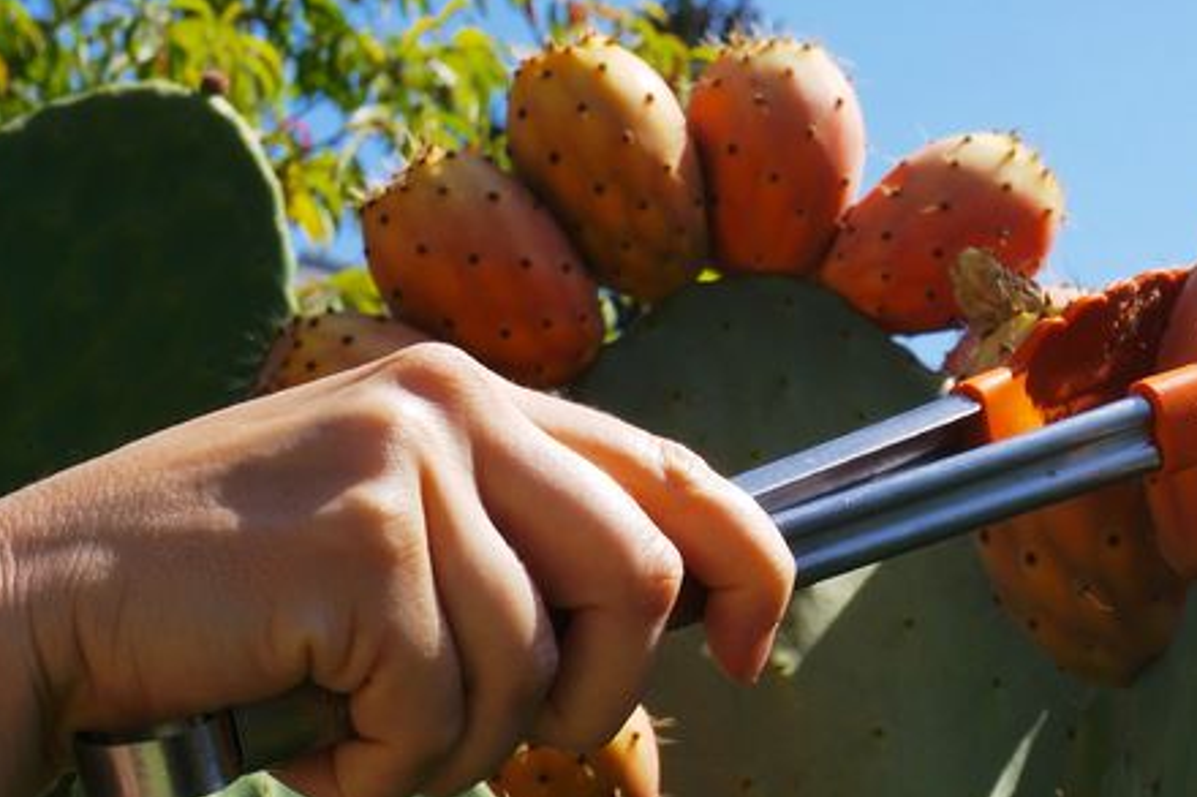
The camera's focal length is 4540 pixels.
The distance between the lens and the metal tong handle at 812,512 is 77.5 cm.
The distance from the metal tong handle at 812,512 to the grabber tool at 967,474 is 3.1 cm.
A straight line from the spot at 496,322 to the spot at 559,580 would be 53.7 cm long.
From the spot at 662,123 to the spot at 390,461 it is 58.4 cm.
